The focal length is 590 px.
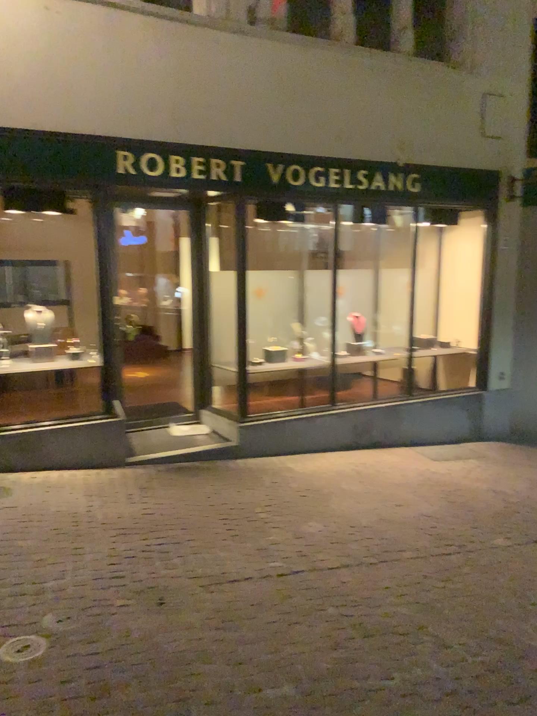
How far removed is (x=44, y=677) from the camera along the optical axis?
2467 millimetres

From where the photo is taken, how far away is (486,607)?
11.0ft

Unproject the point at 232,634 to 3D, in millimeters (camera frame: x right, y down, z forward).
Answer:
(-171, 1385, 2891)

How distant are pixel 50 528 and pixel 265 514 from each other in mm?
1547

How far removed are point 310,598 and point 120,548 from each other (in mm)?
1260

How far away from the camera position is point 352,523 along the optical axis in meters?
4.48

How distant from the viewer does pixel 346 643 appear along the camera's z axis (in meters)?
2.88

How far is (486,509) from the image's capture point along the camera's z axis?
4930 mm

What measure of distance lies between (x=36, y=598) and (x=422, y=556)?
2.40m

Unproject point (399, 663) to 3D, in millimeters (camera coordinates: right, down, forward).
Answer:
(614, 1448, 2752)

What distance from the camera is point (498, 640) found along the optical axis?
302cm

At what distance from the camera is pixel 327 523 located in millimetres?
4449

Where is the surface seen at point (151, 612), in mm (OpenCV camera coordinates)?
(-596, 1343, 3043)

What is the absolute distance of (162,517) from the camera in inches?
169

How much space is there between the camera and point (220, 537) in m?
4.07
